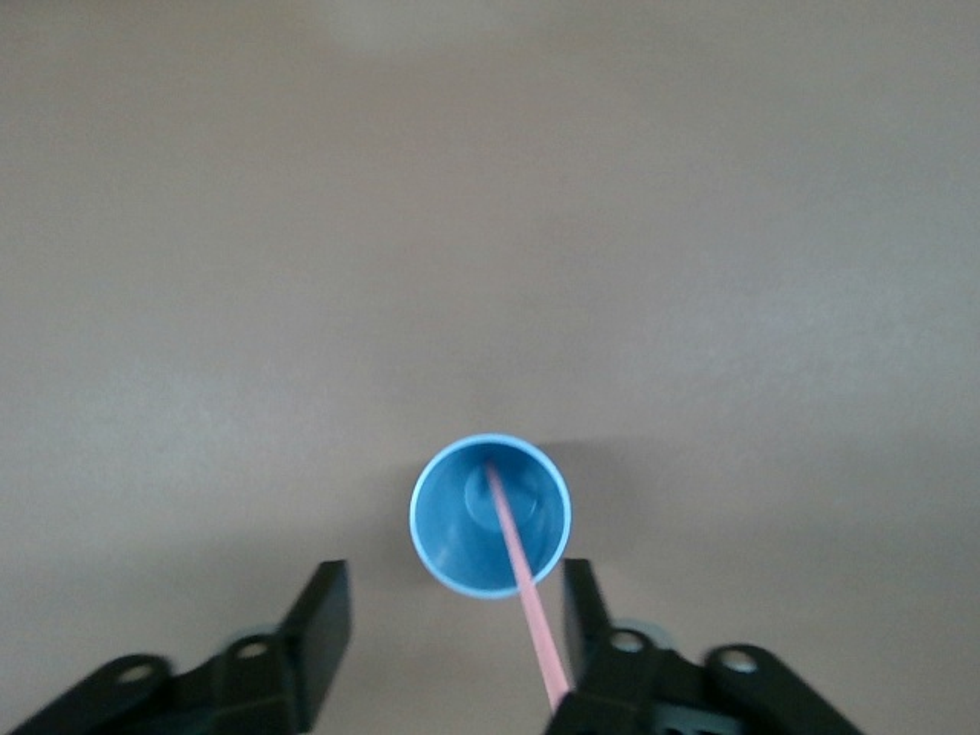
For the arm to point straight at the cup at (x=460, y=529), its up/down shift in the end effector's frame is 56 mm down.
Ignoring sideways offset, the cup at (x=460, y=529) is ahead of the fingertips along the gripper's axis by 183 mm.
